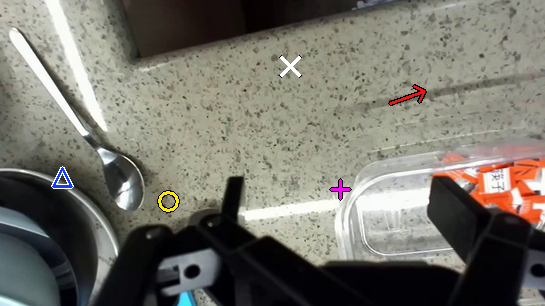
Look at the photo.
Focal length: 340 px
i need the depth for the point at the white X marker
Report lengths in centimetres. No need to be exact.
28 cm
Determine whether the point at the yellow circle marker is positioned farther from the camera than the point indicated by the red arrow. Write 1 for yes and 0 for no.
1
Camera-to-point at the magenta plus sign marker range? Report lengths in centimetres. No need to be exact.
31 cm
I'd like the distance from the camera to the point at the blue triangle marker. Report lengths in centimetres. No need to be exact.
34 cm
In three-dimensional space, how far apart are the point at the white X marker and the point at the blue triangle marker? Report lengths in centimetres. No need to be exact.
25 cm
